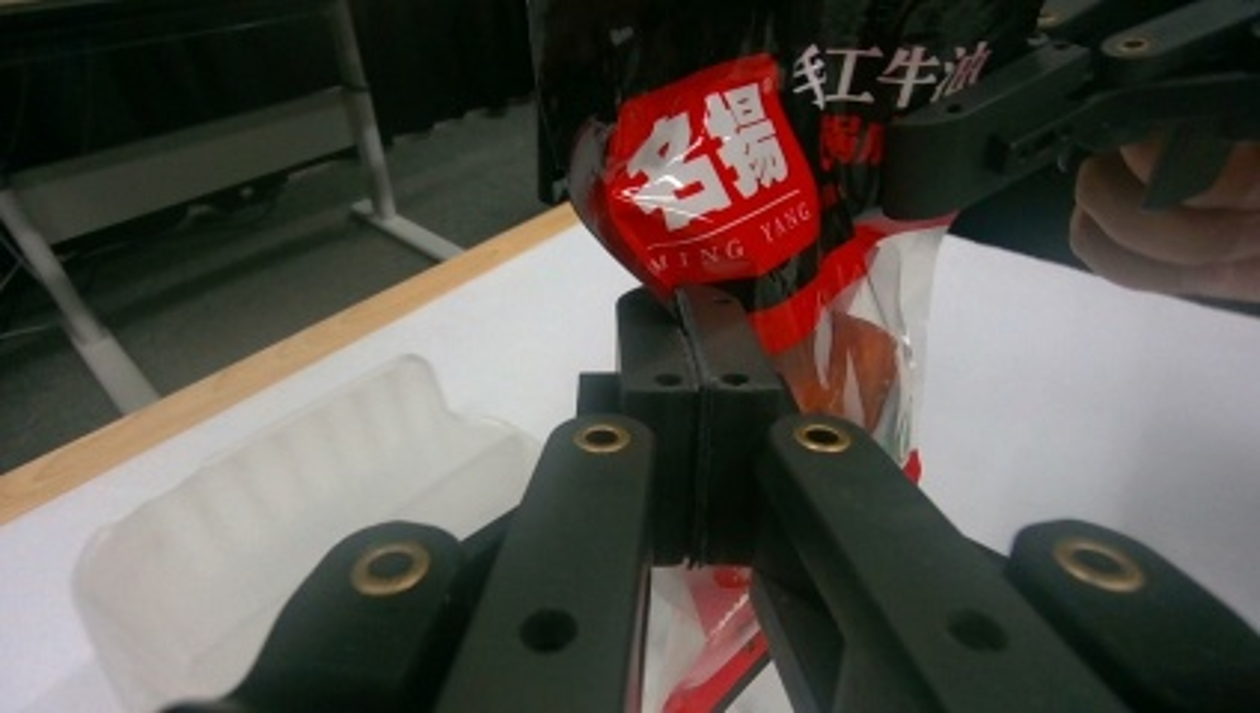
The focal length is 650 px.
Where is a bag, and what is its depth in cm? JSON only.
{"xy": [714, 179], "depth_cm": 9.9}
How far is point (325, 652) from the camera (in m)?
0.05
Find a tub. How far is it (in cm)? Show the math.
Position in the image: (298, 491)
Edge pixels: (97, 653), (476, 418)
Size in the image = √((476 − 97)² + (653 − 418)²) = 446 px
Physical size ≈ 14.7 cm
Distance = focal length × physical size ÷ size in the image = 650 × 14.7 ÷ 446 = 21.4 cm
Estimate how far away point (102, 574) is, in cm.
18.4
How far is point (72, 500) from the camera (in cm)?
30.7
